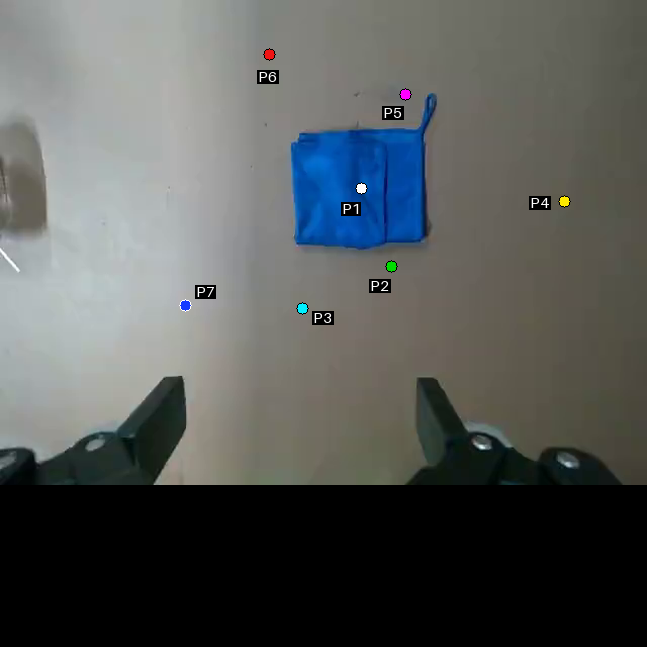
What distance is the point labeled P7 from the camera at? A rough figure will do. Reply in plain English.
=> Around 22 in.
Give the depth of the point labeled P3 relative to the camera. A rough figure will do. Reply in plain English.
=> The point labeled P3 sits about 22 in away.
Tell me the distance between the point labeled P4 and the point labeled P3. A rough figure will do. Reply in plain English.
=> About 15 in apart.
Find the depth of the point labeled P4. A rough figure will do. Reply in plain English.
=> Maybe 20 in.
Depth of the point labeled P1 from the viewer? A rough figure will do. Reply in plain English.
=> The point labeled P1 sits about 20 in away.
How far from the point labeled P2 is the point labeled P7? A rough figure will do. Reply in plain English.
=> About 12 in, straight-line.
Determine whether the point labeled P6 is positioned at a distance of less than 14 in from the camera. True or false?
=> false
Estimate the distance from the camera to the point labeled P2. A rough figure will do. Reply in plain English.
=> About 21 in.
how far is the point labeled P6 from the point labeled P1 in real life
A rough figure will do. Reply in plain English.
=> Close to 8 in.
